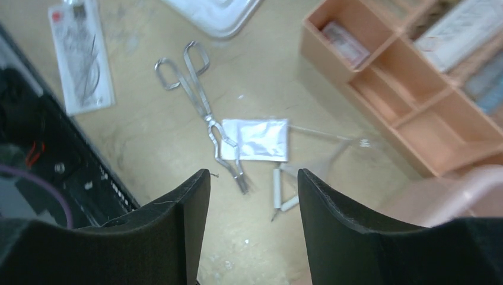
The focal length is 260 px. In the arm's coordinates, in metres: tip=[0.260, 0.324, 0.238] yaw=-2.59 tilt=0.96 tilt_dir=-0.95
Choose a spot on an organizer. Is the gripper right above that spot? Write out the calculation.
Organizer: at (393, 102)
Spot straight below the gripper: (269, 166)
Gap right in the image ~ 0.159 m
Gap up in the image ~ 0.082 m
Image right, in the arm's axes = (cos(yaw), sin(yaw)) = (cos(-2.59), sin(-2.59)) = (-0.852, -0.524)
Image up, in the arm's axes = (-sin(yaw), cos(yaw)) = (0.524, -0.852)
Move = gap right * image right + gap up * image up = 0.159 * (-0.852, -0.524) + 0.082 * (0.524, -0.852) = (-0.092, -0.153) m
New position = tip + move = (0.260, 0.324) + (-0.092, -0.153) = (0.168, 0.171) m
Length of the move = sqrt((-0.092)**2 + (-0.153)**2) = 0.179 m
Lined up (within 0.02 m)? 0.179 >= 0.02, so no
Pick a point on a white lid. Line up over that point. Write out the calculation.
White lid: at (219, 16)
Spot straight below the gripper: (269, 166)
Gap right in the image ~ -0.070 m
Gap up in the image ~ 0.216 m
Image right, in the arm's axes = (cos(yaw), sin(yaw)) = (cos(-2.59), sin(-2.59)) = (-0.852, -0.524)
Image up, in the arm's axes = (-sin(yaw), cos(yaw)) = (0.524, -0.852)
Move = gap right * image right + gap up * image up = -0.070 * (-0.852, -0.524) + 0.216 * (0.524, -0.852) = (0.173, -0.147) m
New position = tip + move = (0.260, 0.324) + (0.173, -0.147) = (0.433, 0.177) m
Length of the move = sqrt(0.173**2 + (-0.147)**2) = 0.227 m
Lined up to begin with (within 0.02 m)? 0.227 >= 0.02, so no
